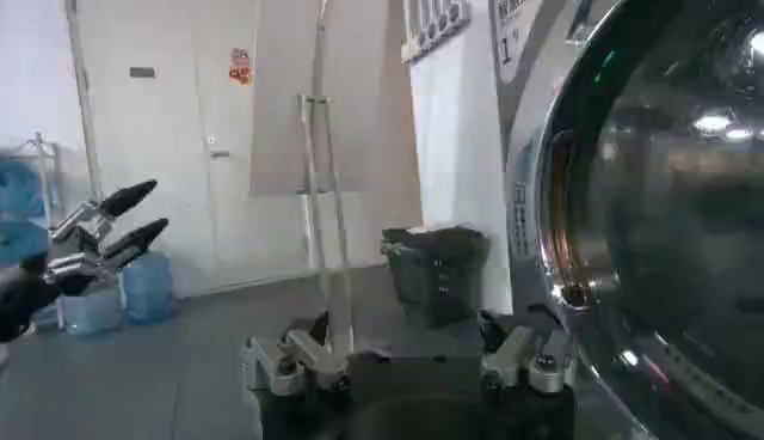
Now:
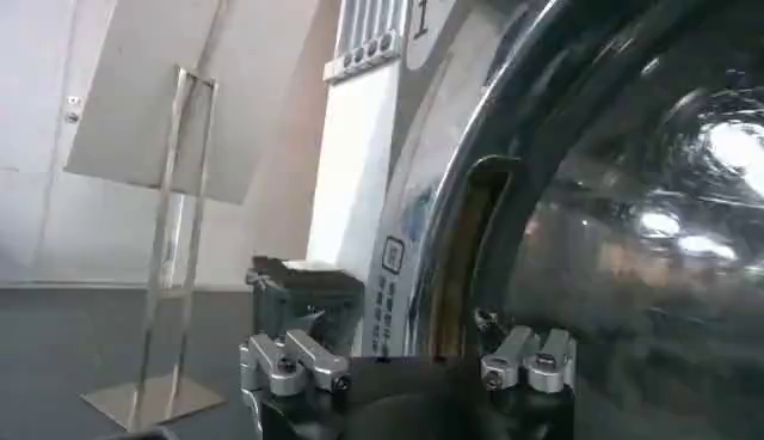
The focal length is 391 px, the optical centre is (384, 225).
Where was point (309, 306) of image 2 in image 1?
[436, 262]
